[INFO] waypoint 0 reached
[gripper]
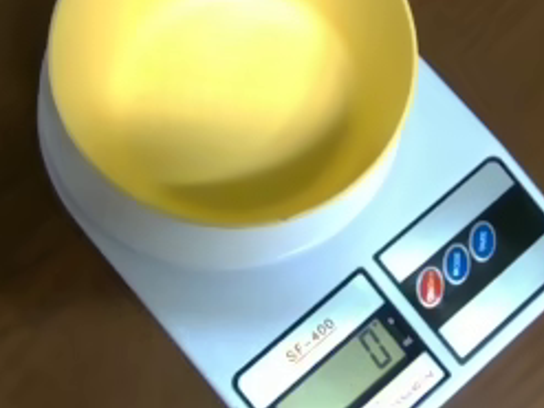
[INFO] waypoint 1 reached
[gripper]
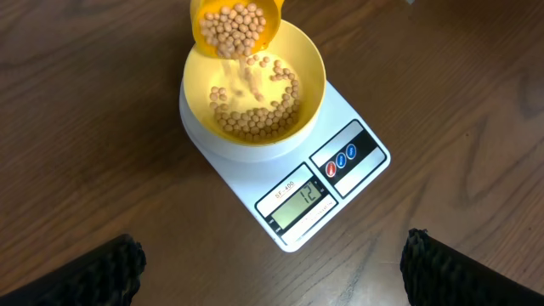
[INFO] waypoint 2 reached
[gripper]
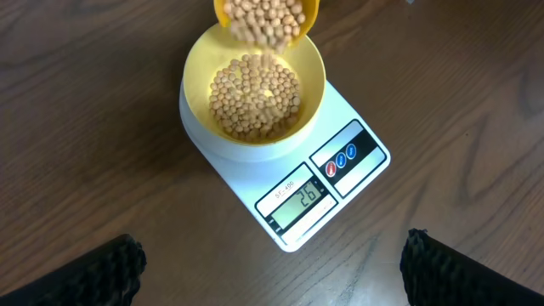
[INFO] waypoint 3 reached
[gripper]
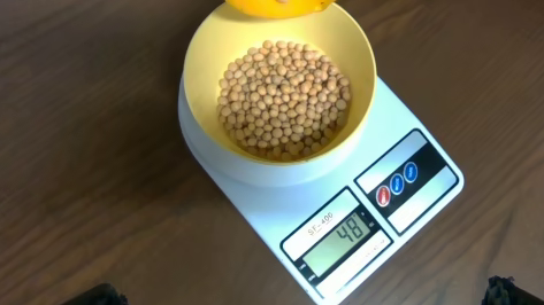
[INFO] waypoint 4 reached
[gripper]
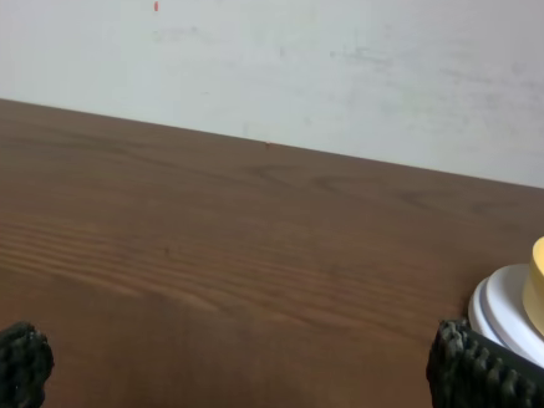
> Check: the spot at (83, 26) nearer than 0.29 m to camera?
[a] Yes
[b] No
b
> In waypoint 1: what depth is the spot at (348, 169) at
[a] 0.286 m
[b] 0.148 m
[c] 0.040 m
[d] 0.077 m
a
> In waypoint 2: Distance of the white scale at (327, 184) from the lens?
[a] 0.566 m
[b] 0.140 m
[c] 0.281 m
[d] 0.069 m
c
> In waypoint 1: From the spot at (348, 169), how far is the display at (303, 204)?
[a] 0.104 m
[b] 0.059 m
b
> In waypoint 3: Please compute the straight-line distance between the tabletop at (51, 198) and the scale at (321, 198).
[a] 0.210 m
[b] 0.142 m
a
